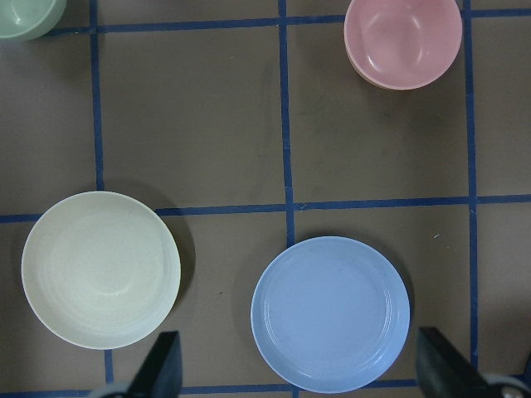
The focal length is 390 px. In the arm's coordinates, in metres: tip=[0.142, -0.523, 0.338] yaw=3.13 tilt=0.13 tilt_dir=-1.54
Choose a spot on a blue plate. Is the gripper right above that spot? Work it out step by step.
Blue plate: at (330, 313)
Going straight down, the gripper lands at: (279, 248)
Error right in the image ≈ 0.065 m
Error up in the image ≈ -0.085 m
Image right, in the arm's axes = (cos(yaw), sin(yaw)) = (cos(3.13), sin(3.13)) = (-1.000, 0.012)
Image up, in the arm's axes = (-sin(yaw), cos(yaw)) = (-0.012, -1.000)
Move = error right * image right + error up * image up = 0.065 * (-1.000, 0.012) + (-0.085) * (-0.012, -1.000) = (-0.064, 0.086) m
Goal = tip + move = (0.142, -0.523) + (-0.064, 0.086) = (0.078, -0.437) m
Length of the move = sqrt((-0.064)^2 + 0.086^2) = 0.107 m
Lined up (within 0.02 m)? 0.107 >= 0.02, so no
